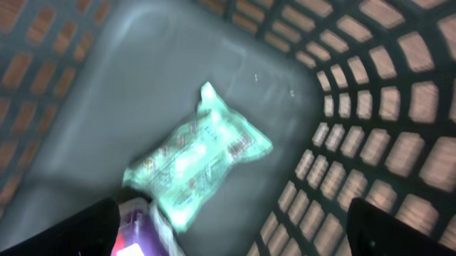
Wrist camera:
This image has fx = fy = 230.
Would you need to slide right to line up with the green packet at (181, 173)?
Nope
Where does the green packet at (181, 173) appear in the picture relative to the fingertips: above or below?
Above
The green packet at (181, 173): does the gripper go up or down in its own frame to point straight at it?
Down
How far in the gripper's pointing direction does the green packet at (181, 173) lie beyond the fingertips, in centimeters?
11.5 centimeters
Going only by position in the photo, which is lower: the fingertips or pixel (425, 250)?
Pixel (425, 250)
